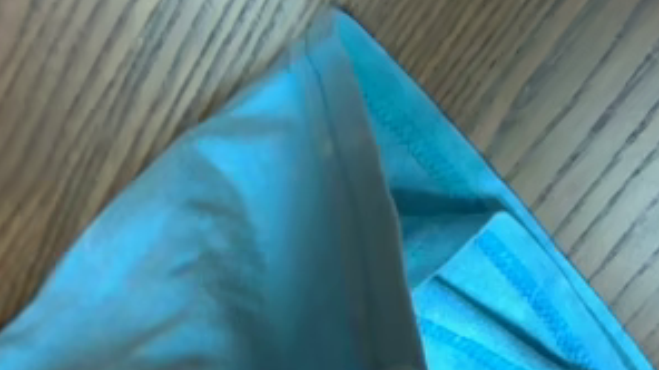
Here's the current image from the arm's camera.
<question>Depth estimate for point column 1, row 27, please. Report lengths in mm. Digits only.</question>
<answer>210</answer>
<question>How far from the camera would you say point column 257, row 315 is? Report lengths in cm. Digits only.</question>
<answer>21.9</answer>
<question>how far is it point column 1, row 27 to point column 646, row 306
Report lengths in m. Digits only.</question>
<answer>0.217</answer>
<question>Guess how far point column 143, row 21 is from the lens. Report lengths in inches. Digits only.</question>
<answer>8.2</answer>
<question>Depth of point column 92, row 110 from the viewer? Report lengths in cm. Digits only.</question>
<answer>21.8</answer>
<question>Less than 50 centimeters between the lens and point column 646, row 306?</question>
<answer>yes</answer>
